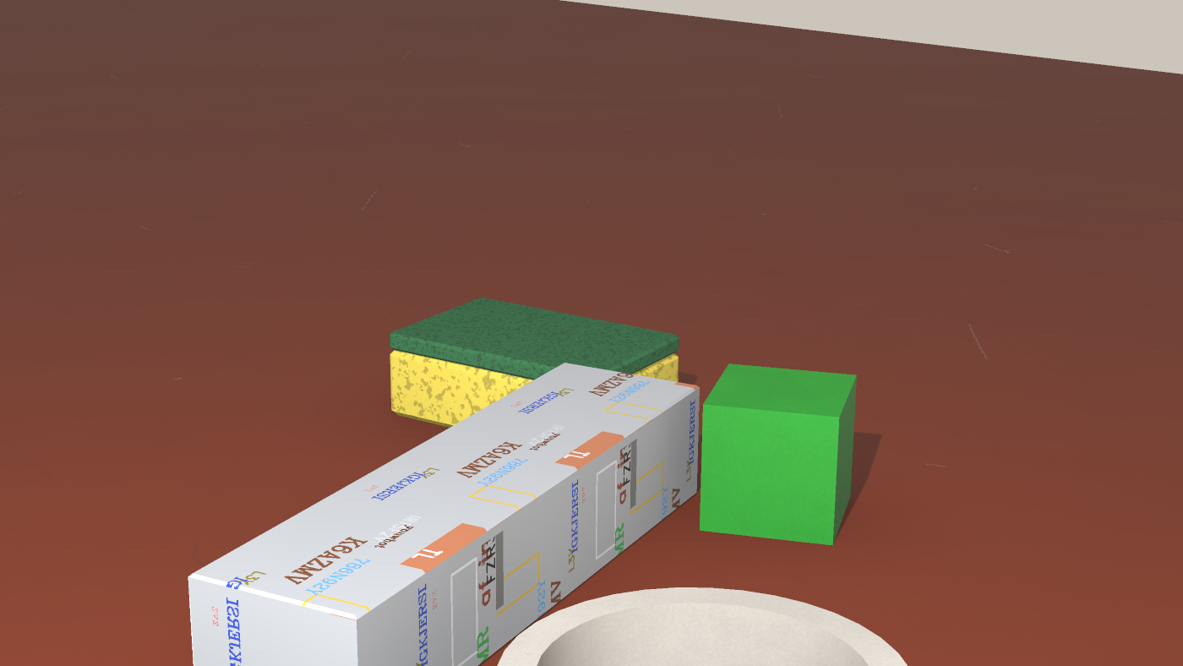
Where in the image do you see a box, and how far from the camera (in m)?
[458,532], 0.457 m

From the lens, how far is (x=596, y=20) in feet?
5.426

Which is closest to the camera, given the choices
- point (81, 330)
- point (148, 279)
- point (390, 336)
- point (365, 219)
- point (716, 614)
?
point (716, 614)

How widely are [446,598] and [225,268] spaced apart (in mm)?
418

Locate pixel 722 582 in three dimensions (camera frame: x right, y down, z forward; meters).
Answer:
(0.037, 0.070, 0.516)

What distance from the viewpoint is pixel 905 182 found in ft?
3.342

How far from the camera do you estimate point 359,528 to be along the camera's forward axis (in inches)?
18.06

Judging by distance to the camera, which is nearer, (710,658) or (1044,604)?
(710,658)

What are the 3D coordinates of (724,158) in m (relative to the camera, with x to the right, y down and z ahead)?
(0.078, -0.102, 1.076)

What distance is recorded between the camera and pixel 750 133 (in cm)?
114.9

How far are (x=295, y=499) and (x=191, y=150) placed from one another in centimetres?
55.5

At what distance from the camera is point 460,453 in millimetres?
509

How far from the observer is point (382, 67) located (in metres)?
1.390

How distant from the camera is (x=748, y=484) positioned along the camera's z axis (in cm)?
54.3

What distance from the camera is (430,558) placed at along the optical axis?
442 millimetres

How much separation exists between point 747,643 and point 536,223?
0.492 m

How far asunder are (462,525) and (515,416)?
0.268 feet

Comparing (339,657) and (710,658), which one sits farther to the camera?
(710,658)
